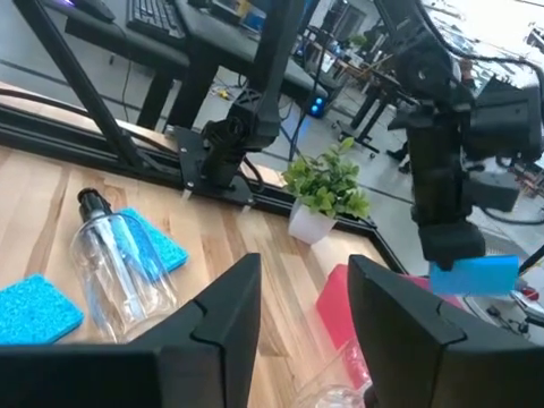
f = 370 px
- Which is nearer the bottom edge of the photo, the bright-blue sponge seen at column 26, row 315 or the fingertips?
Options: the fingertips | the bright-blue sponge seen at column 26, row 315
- the bright-blue sponge seen at column 26, row 315
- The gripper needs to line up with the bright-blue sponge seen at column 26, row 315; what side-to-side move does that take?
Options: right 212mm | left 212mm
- left 212mm
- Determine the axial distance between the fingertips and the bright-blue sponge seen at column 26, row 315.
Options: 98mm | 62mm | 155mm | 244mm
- 155mm
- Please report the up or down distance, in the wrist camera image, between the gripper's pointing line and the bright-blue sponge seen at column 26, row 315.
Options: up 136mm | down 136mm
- down 136mm
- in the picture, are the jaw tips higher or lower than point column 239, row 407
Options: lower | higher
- higher
